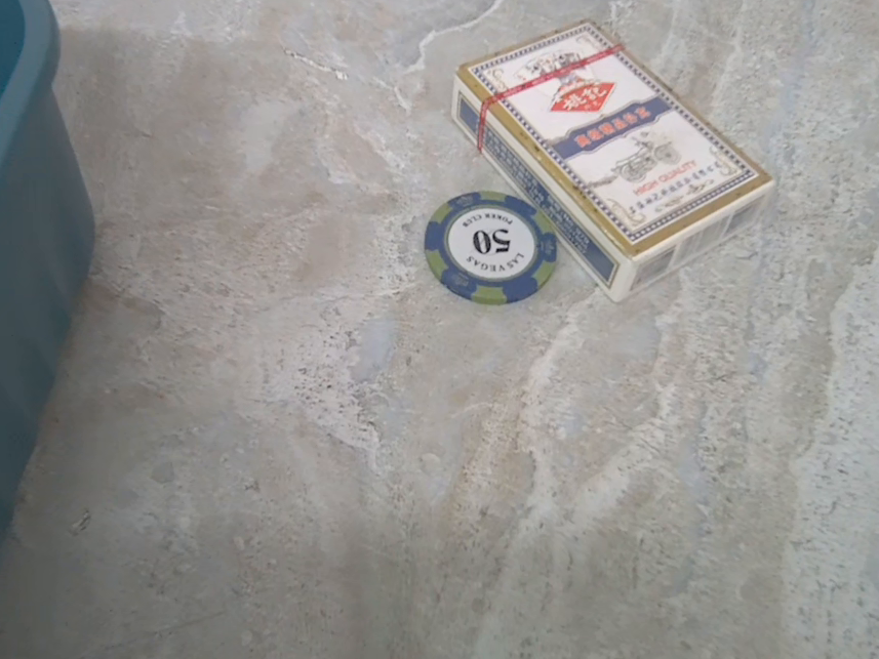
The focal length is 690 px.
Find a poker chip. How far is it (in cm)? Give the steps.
Position in the image: (486, 241)
Edges: (424, 241), (556, 254)
Span in pixels = sqrt((556 - 424)^2 + (254 - 241)^2) = 133 px
Real span ≈ 4.0 cm
Depth = focal length * real span / span in pixels = 690 * 4.0 / 133 = 20.8 cm
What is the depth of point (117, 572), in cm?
15.2
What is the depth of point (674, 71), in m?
0.27
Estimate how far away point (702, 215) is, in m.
0.20
